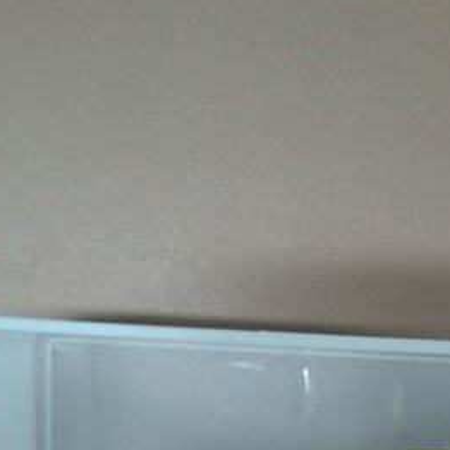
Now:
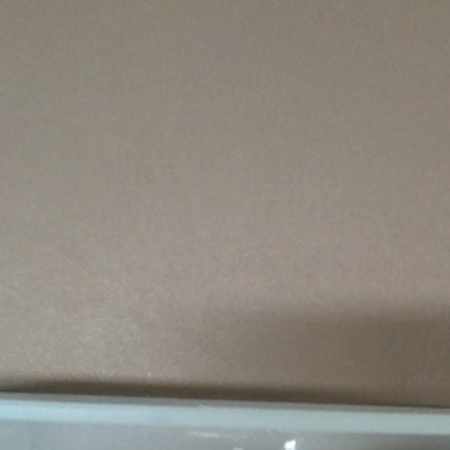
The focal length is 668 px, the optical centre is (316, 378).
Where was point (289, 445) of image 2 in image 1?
[305, 370]
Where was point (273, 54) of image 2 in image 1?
[302, 56]
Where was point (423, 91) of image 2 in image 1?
[420, 90]
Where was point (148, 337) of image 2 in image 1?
[200, 282]
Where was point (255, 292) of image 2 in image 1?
[283, 248]
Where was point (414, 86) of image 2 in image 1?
[413, 85]
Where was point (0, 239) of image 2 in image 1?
[84, 202]
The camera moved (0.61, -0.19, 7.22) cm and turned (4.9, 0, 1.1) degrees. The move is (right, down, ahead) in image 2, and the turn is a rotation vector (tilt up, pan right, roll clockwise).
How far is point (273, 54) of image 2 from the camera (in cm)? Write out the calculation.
In image 1: (302, 56)
Lens distortion: small
Without the rotation = (302, 56) rotated by (-4.9, 0, -1.1) degrees = (297, 124)
Parallax in y = 124 - 54 = 70 px
Pixels from centre = 124 - 378 = -254 px
Depth = (focal length * move down - pixels from centre * move ahead) / parallax = (668 * (-0.19) - (-254) * 7.22) / 70 = (-126.92 - (-1833.88)) / 70 = 1706.96 / 70 = 24.4 cm
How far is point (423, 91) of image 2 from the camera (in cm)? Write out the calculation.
In image 1: (420, 90)
Lens distortion: small
Without the rotation = (420, 90) rotated by (-4.9, 0, -1.1) degrees = (412, 154)
Parallax in y = 154 - 91 = 63 px
Pixels from centre = 154 - 378 = -224 px
Depth = (focal length * move down - pixels from centre * move ahead) / parallax = (668 * (-0.19) - (-224) * 7.22) / 63 = (-126.92 - (-1617.28)) / 63 = 1490.36 / 63 = 23.7 cm
